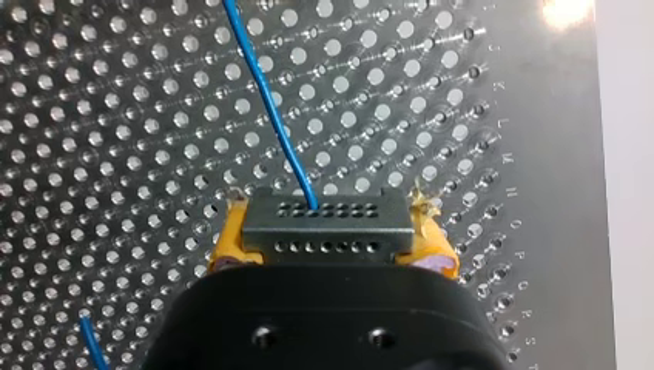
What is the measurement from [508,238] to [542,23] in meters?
0.12

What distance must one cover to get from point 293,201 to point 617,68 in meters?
0.21

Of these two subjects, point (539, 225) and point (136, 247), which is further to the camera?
point (136, 247)

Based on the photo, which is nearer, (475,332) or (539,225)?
(475,332)

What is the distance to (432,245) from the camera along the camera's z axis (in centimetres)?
11.8

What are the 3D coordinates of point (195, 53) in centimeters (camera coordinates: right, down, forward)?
(-7.6, -8.0, 26.9)

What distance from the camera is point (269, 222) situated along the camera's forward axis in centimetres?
11.9

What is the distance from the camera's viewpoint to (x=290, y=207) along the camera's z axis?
12.5 cm

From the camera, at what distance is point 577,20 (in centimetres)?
23.5

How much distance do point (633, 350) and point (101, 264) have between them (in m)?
0.35

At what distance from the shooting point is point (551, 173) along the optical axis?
260 mm

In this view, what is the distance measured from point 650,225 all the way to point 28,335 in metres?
0.43

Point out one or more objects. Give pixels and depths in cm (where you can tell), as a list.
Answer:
- connector (324,225): 11.7 cm
- blue cable (270,99)

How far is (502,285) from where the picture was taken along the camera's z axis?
0.28 meters

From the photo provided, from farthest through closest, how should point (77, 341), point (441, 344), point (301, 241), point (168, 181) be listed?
1. point (77, 341)
2. point (168, 181)
3. point (301, 241)
4. point (441, 344)

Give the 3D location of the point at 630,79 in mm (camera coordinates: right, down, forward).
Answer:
(161, -59, 244)

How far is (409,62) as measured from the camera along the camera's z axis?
253mm

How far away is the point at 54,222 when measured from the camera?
0.32 meters
